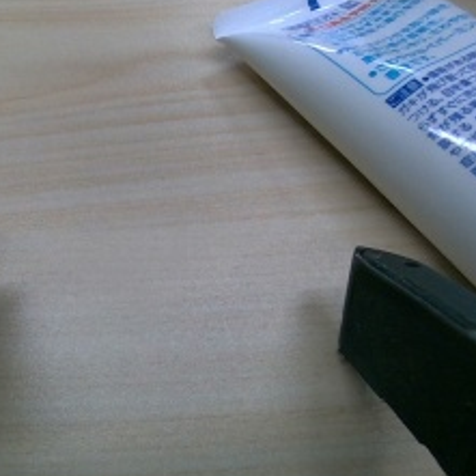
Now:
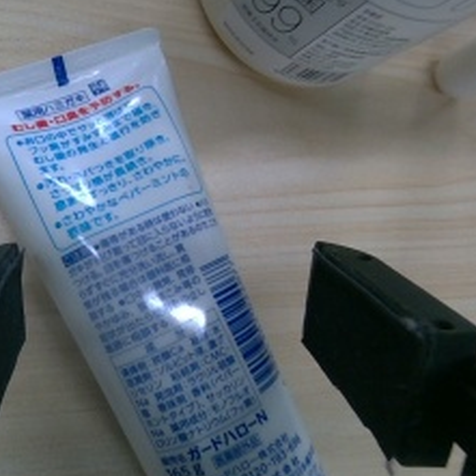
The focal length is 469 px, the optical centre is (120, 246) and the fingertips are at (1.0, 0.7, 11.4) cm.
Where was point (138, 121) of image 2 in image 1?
[410, 4]
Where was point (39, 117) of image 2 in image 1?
[305, 28]
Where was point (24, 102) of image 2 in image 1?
[286, 23]
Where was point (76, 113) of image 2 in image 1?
[338, 20]
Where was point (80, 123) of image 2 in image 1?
[347, 24]
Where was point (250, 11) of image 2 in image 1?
out of view
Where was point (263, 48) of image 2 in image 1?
out of view
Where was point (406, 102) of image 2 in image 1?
out of view
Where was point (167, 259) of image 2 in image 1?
out of view
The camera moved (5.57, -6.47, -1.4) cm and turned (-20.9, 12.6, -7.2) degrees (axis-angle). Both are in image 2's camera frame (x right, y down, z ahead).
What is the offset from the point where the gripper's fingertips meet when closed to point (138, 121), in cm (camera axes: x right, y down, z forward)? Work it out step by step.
Match in image 1: (410, 4)
Lens distortion: small
Without the rotation = (410, 4) rotated by (20.9, -12.6, 7.2) degrees = (382, -177)
Parallax in y = -177 - 121 = -298 px
Pixels from centre = -177 - 246 = -423 px
Depth = (focal length · move down - pixels from centre · move ahead) / parallax = (469 · (-6.47) - (-423) · (-1.4)) / (-298) = (-3034.43 - 592.2) / (-298) = -3626.63 / (-298) = 12.2 cm
Right of the camera = (x - centre x) · depth / focal length = (138 - 120) · 12.2 / 469 = 0.5 cm
Down from the camera = (y - centre y) · depth / focal length = (121 - 246) · 12.2 / 469 = -3.3 cm
Offset = (right, down, depth) - fingertips = (0.5, -3.3, 12.2) - (1.0, 0.7, 11.4) = (-0.5, -4.0, 0.8) cm
Would the fingertips close on that exact spot? no
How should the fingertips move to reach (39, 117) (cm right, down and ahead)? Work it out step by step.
Match in image 1: (305, 28)
Lens distortion: small
Without the rotation = (305, 28) rotated by (20.9, -12.6, 7.2) degrees = (268, -178)
Parallax in y = -178 - 117 = -295 px
Pixels from centre = -178 - 246 = -424 px
Depth = (focal length · move down - pixels from centre · move ahead) / parallax = (469 · (-6.47) - (-424) · (-1.4)) / (-295) = (-3034.43 - 593.6) / (-295) = -3628.03 / (-295) = 12.3 cm
Right of the camera = (x - centre x) · depth / focal length = (39 - 120) · 12.3 / 469 = -2.1 cm
Down from the camera = (y - centre y) · depth / focal length = (117 - 246) · 12.3 / 469 = -3.4 cm
Offset = (right, down, depth) - fingertips = (-2.1, -3.4, 12.3) - (1.0, 0.7, 11.4) = (-3.1, -4.1, 0.9) cm
Would the fingertips close on that exact spot? no
